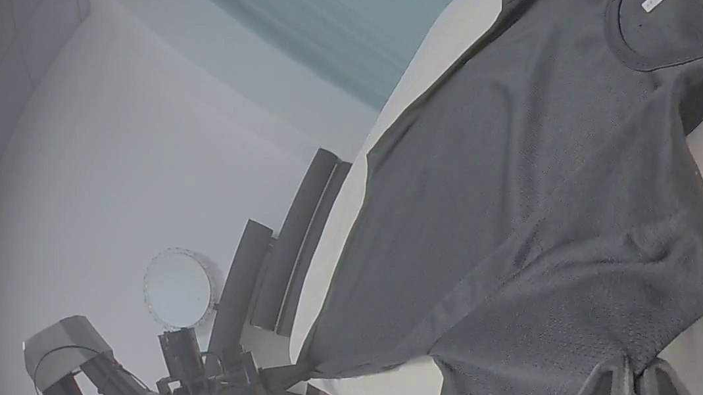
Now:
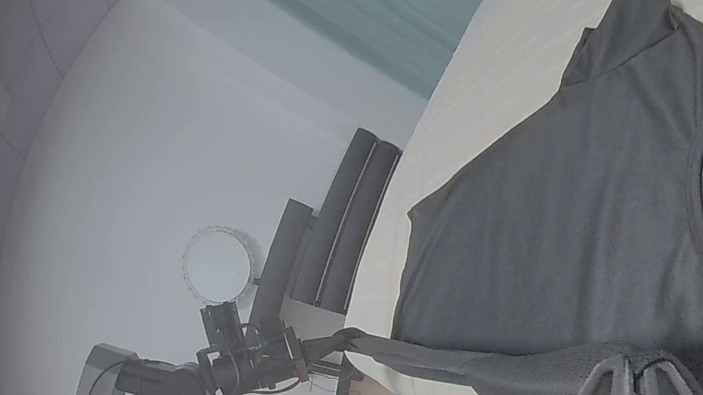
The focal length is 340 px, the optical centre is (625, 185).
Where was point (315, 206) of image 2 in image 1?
[275, 228]
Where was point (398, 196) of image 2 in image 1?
[346, 196]
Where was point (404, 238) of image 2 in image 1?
[346, 231]
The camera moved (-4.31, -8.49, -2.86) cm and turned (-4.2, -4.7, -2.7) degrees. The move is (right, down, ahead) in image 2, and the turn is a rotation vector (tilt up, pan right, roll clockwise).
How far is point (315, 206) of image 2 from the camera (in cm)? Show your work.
Match in image 1: (275, 228)
Lens distortion: too large to triangulate
Estimated depth ≈ 172.8 cm
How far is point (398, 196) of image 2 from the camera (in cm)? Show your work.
Match in image 1: (346, 196)
Lens distortion: too large to triangulate
Estimated depth ≈ 77.1 cm
